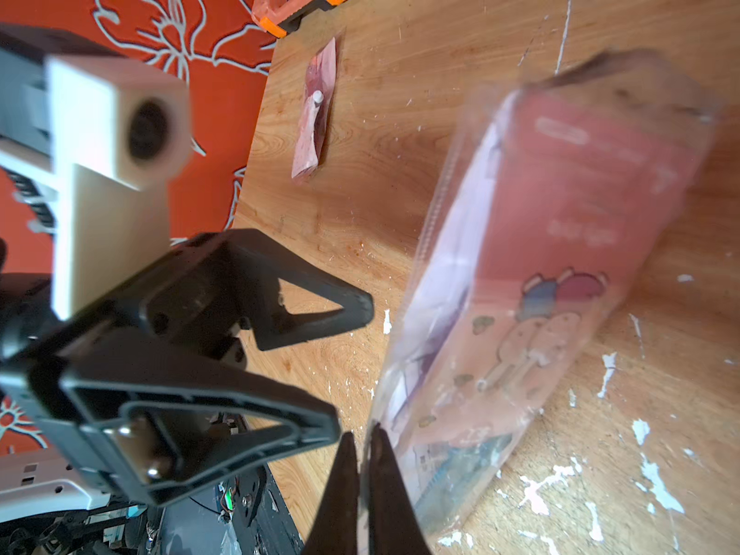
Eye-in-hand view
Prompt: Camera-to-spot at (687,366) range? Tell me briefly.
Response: The spot at (687,366) is at a depth of 13.5 cm.

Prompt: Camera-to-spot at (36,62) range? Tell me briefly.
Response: The spot at (36,62) is at a depth of 8.9 cm.

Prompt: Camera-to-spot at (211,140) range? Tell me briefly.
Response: The spot at (211,140) is at a depth of 60.2 cm.

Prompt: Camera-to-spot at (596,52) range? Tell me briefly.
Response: The spot at (596,52) is at a depth of 17.4 cm.

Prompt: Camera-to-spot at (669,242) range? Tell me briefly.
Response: The spot at (669,242) is at a depth of 14.4 cm.

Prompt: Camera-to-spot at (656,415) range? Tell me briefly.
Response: The spot at (656,415) is at a depth of 14.0 cm.

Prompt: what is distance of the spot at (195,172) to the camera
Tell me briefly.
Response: The spot at (195,172) sits 60.3 cm from the camera.

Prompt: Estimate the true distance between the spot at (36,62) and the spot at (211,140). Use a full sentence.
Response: The actual distance between the spot at (36,62) and the spot at (211,140) is close to 58.9 cm.

